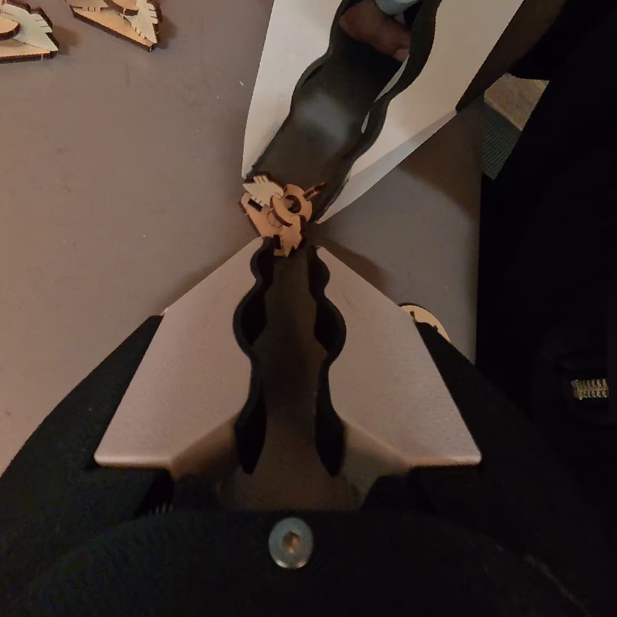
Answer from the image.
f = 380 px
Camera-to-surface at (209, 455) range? 6.7 centimetres
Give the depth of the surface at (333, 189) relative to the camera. 13.9 centimetres
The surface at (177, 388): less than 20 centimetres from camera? yes
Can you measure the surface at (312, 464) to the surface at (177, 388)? 8.8 centimetres
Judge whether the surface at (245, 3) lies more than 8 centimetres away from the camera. yes
